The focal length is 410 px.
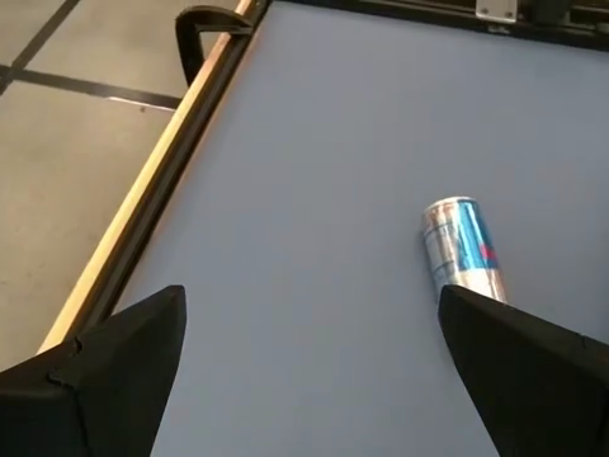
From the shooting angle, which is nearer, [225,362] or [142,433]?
[142,433]

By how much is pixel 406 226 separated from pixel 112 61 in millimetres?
1636

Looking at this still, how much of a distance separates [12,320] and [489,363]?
4.291ft

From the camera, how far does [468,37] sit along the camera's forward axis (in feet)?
1.805

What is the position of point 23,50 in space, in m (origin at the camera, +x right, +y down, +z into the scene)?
(-1.182, -0.750, 1.635)

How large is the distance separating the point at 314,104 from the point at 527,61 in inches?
10.99

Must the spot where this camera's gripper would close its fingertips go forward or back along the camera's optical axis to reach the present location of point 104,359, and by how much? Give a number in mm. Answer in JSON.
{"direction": "back", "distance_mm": 46}

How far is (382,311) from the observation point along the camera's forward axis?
0.372 metres

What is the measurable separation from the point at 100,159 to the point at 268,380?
50.00 inches

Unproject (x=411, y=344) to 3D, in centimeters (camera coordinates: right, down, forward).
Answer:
(9.1, 10.0, 35.7)

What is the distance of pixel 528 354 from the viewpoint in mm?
77

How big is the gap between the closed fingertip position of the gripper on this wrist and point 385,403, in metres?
0.260

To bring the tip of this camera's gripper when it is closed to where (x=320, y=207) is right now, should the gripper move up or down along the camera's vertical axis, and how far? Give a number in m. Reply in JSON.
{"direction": "up", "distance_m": 0.042}

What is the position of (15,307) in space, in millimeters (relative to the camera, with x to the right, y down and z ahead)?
(-806, 221, 1078)

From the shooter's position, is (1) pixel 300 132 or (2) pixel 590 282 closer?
(2) pixel 590 282

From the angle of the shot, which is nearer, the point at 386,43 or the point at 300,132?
the point at 300,132

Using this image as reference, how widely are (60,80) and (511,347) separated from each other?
6.179 ft

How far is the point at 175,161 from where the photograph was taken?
424mm

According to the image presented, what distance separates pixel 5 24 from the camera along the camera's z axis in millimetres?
1719

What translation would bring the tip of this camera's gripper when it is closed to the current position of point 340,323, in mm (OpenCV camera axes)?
(29, 64, 257)

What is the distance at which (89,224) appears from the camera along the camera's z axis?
48.15 inches

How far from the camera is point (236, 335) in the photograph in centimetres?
35.6

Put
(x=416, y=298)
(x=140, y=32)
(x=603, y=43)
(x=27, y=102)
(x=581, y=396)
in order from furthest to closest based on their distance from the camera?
(x=140, y=32) → (x=27, y=102) → (x=603, y=43) → (x=416, y=298) → (x=581, y=396)

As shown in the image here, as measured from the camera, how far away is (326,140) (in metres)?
0.461

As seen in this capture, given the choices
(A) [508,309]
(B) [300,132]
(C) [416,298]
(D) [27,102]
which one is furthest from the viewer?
(D) [27,102]

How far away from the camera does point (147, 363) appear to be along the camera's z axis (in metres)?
0.079

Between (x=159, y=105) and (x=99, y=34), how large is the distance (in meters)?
0.549
